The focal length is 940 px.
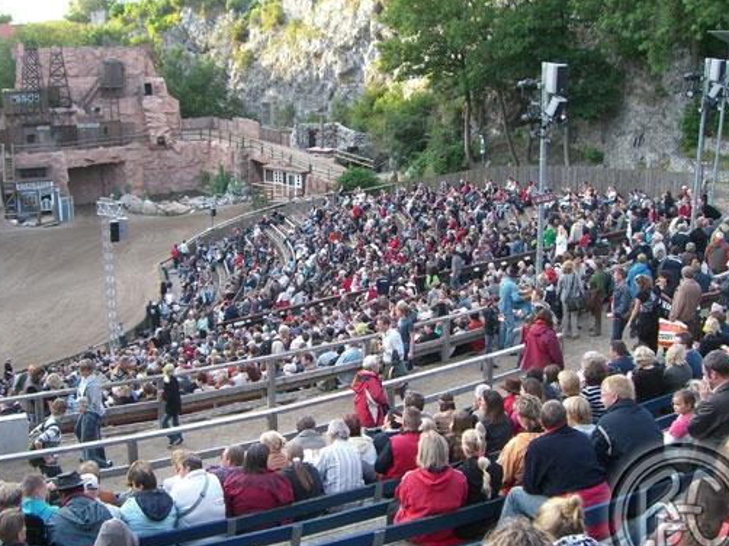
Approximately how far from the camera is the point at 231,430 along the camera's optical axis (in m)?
12.5

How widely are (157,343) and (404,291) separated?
7405 millimetres

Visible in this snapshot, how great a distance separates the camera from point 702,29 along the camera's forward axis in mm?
34797

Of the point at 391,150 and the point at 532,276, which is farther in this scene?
the point at 391,150

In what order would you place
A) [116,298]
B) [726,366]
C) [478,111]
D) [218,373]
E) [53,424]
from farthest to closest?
[478,111] > [116,298] > [218,373] > [53,424] > [726,366]

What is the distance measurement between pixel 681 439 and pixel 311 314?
1351 cm

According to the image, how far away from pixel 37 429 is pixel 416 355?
18.4ft

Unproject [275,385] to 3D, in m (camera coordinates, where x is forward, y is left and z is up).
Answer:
(13.04, 1.25, -1.57)

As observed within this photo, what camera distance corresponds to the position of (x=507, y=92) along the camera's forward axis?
44724mm

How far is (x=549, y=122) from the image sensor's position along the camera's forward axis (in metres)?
16.3

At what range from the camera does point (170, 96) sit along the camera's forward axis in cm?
6611

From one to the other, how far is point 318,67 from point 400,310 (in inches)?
2319

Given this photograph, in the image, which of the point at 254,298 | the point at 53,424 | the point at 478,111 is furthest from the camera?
the point at 478,111

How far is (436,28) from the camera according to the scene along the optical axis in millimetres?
42039

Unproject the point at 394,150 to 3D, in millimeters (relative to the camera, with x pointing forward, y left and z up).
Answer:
(52405, -1659, 6849)

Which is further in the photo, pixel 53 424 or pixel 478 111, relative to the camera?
pixel 478 111

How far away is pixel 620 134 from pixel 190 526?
37.6 metres

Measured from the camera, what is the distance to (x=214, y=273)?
3584 centimetres

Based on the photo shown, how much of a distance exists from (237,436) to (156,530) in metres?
5.29

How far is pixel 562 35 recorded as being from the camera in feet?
134

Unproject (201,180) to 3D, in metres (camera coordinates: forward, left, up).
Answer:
(62.23, 10.87, 6.14)

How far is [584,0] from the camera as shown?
38.6 m

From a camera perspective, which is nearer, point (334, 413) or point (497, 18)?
point (334, 413)
